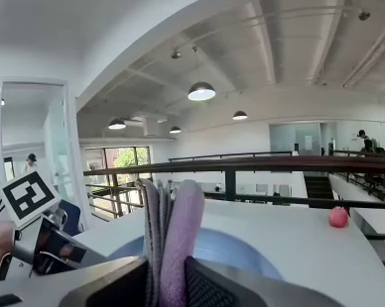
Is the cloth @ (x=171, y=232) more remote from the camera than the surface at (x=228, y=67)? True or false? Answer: false
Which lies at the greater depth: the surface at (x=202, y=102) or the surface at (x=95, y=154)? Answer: the surface at (x=202, y=102)
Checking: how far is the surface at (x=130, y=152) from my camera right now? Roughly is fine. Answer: approx. 5.8 meters
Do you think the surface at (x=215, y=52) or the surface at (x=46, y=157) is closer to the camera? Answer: the surface at (x=46, y=157)
